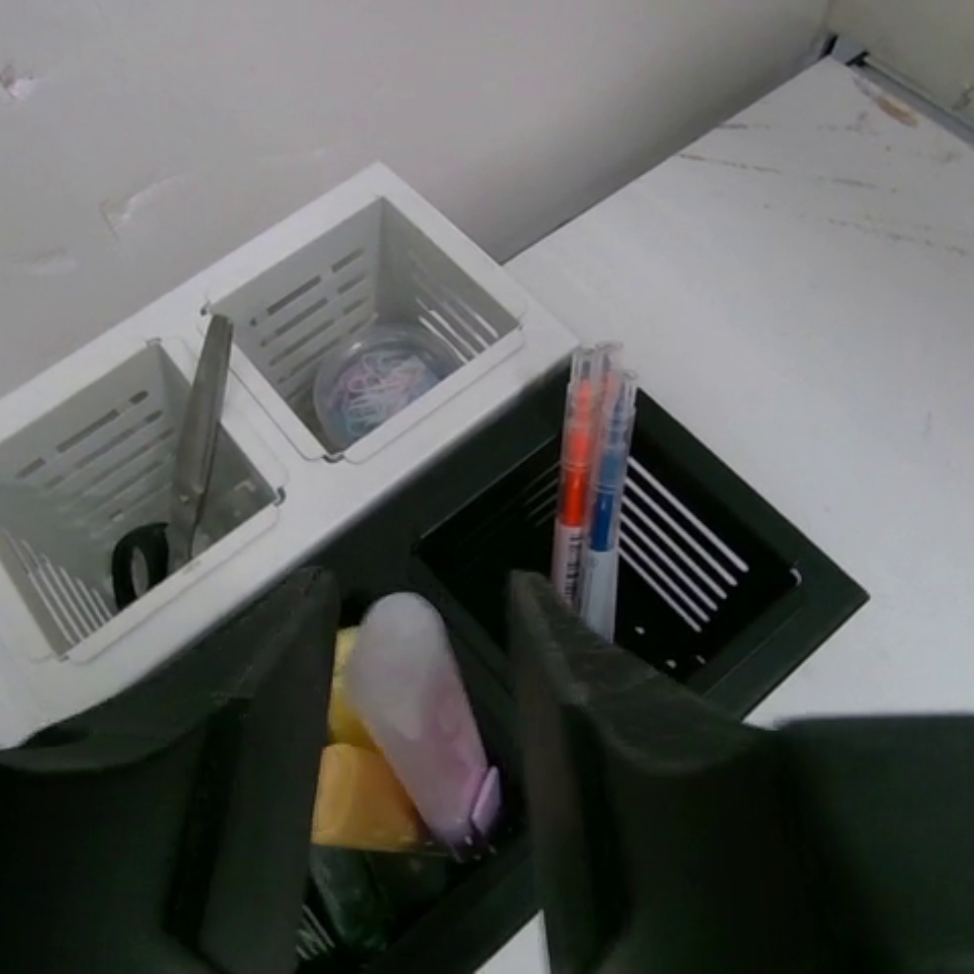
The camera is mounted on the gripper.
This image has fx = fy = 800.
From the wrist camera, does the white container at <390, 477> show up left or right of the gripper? left
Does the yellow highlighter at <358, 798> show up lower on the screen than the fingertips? yes
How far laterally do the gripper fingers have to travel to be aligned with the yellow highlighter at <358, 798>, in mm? left 18 mm
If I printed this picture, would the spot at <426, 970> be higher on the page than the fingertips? no
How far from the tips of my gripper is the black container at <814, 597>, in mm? 116 mm
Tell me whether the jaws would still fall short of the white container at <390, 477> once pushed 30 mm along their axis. yes
